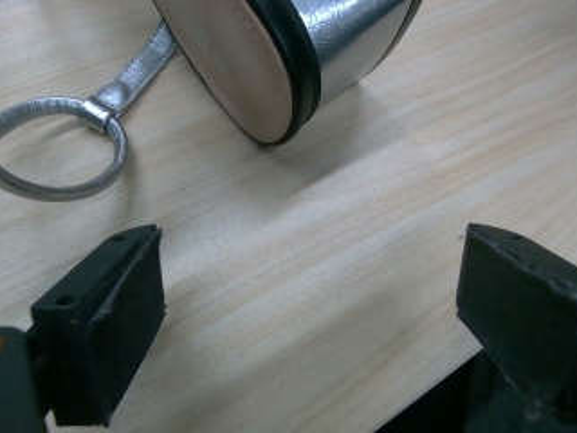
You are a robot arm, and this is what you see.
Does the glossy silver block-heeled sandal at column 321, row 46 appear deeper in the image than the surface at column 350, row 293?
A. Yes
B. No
B.
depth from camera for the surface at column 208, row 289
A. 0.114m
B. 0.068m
A.
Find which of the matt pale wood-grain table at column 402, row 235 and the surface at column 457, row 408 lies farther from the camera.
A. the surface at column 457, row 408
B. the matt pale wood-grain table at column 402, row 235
B.
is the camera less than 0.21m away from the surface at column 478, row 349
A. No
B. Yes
B.
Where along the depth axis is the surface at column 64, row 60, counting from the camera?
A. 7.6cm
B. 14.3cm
B.
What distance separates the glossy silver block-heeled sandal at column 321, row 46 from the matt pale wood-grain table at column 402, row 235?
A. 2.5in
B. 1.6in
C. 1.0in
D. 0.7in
A.
